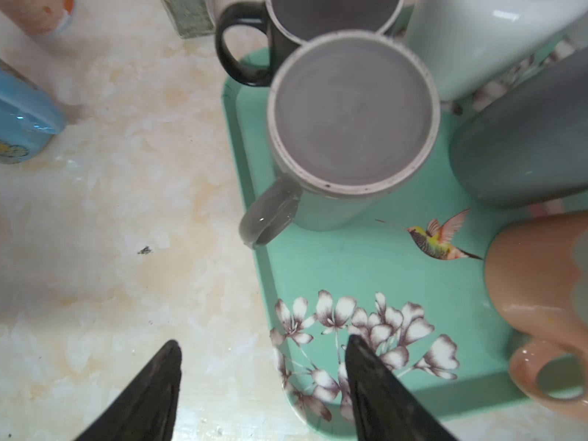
Suppose a caption reads 'the black mug located at (279, 50) appears on the right side of the peach mug located at (549, 306)'. Is the caption correct?
No.

If only the grey-green mug located at (351, 114) can be moved, which way, left or right, should it go in the camera image to line up with the gripper?
Left.

To line up the gripper with the peach mug located at (549, 306), which way, left or right, should the gripper be moved in the camera's view?
Right.

If paper is unrolled rightward across the image from beyond both, which of the black mug located at (279, 50) or the dark grey mug located at (538, 145) vanishes under it first?
The black mug.

After spinning the image half a turn, is the dark grey mug located at (538, 145) on the right-hand side?
No.

If the photo were flipped upside down, which of the black mug located at (279, 50) or the peach mug located at (549, 306) would end up nearer the top edge?
The peach mug.

